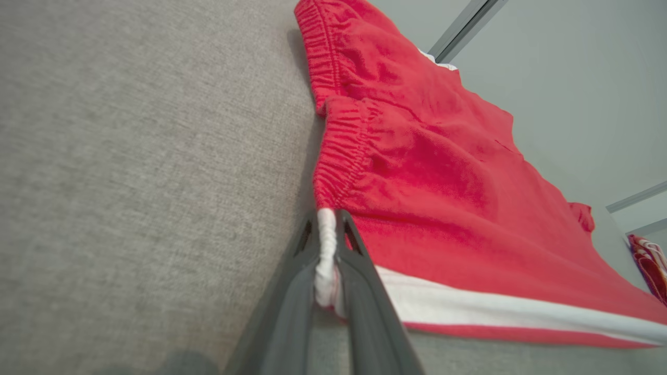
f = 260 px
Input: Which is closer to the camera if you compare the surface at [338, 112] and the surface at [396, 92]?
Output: The surface at [338, 112]
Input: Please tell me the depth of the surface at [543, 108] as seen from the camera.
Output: Approximately 661 millimeters
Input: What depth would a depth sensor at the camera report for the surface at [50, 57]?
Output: Approximately 90 millimeters
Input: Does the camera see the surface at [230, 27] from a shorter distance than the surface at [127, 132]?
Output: No
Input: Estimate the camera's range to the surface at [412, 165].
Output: Approximately 141 millimeters
